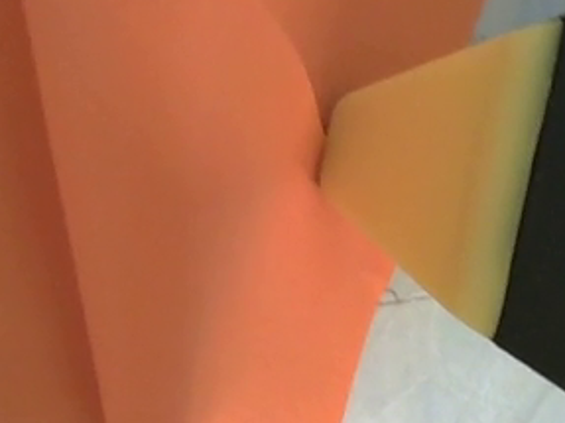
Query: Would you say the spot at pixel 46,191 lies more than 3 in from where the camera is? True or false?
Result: True
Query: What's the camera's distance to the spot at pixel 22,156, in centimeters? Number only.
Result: 8.9
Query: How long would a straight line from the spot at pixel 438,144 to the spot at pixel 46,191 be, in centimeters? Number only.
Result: 4.7
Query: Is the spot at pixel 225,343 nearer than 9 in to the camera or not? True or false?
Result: True
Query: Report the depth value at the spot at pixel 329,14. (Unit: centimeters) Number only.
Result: 11.3
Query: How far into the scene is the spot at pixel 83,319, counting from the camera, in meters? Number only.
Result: 0.097
